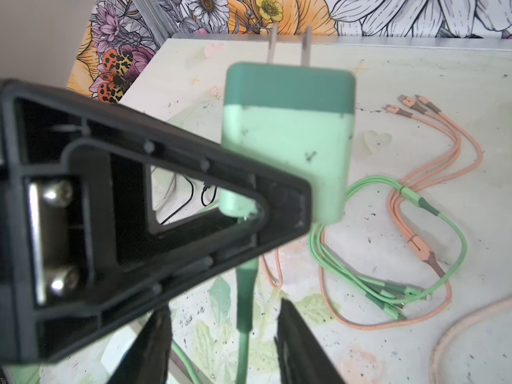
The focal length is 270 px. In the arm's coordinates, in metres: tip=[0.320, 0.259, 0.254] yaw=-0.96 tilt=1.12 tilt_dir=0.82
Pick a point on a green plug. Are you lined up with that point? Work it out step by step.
Green plug: pixel (287, 134)
Going straight down, the gripper lands at: (220, 316)
Error right in the picture: about 0.036 m
Error up in the picture: about 0.039 m
Picture right, in the arm's axes = (cos(yaw), sin(yaw)) = (cos(-0.96), sin(-0.96)) = (0.574, -0.819)
Picture up, in the arm's axes = (-sin(yaw), cos(yaw)) = (0.819, 0.574)
Move = error right * picture right + error up * picture up = 0.036 * (0.574, -0.819) + 0.039 * (0.819, 0.574) = (0.053, -0.007) m
New position = tip + move = (0.320, 0.259) + (0.053, -0.007) = (0.373, 0.252) m
Length of the move = sqrt(0.053^2 + (-0.007)^2) = 0.053 m
Lined up (within 0.02 m)? 0.053 >= 0.02, so no
